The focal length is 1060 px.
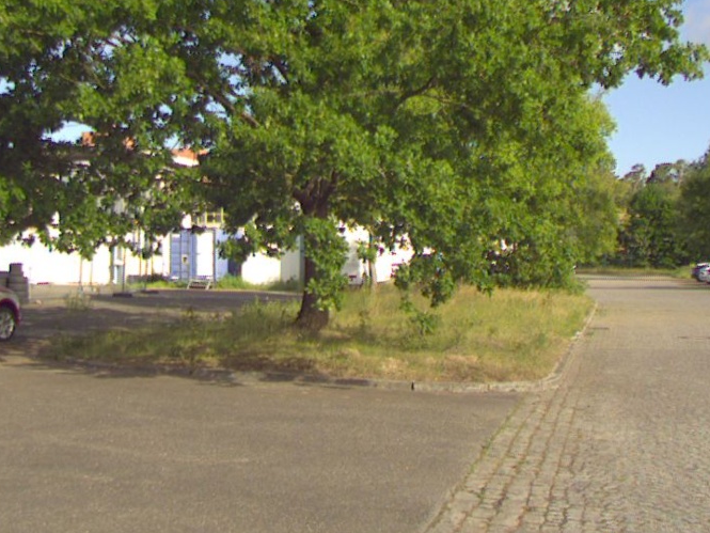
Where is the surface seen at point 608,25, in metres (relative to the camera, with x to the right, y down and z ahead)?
(3.18, -2.96, 13.91)

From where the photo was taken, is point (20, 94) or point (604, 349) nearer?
point (20, 94)

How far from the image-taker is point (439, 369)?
1357 centimetres

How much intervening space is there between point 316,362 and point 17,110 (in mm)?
4940

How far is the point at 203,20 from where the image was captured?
12.9 m

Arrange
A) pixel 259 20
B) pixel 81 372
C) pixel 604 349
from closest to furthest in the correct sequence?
1. pixel 259 20
2. pixel 81 372
3. pixel 604 349

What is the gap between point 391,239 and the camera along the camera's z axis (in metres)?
11.8

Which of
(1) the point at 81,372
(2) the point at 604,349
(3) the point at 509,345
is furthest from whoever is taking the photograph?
(2) the point at 604,349

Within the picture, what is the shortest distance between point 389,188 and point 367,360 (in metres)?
2.55

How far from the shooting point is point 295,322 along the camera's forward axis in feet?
54.4

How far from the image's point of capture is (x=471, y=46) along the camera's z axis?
37.8 ft

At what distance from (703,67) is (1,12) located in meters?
8.54

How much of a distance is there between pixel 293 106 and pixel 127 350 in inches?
217

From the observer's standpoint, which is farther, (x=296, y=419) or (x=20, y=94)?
(x=20, y=94)

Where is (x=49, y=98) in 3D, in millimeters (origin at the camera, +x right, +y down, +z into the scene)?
(-3997, -2116, 13470)

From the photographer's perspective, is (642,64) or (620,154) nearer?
(642,64)

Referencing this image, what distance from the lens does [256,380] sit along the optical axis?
42.5ft

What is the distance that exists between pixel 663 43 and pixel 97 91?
7180 millimetres

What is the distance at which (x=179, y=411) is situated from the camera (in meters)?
10.0

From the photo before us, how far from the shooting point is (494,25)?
44.0 ft

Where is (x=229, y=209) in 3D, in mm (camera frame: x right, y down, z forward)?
(-1517, -651, 12544)

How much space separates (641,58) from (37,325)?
12.9 m

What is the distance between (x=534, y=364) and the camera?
14480mm
